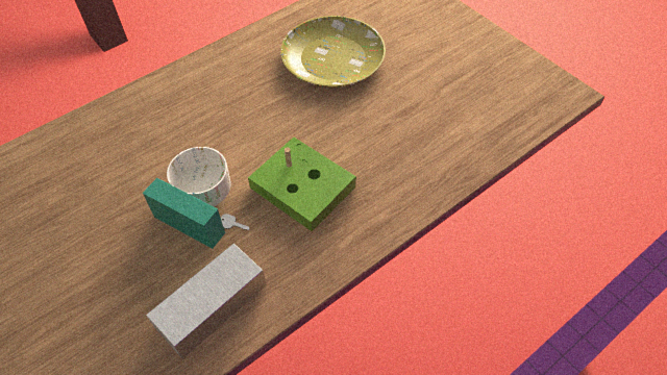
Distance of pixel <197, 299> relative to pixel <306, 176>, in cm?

29.5

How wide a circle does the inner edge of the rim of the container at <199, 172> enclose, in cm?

10.2

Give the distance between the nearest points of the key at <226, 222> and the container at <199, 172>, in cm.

2.7

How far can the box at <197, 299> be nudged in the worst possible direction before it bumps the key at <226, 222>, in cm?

5.7

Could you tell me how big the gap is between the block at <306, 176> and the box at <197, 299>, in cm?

11.9

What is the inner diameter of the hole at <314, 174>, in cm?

2.4

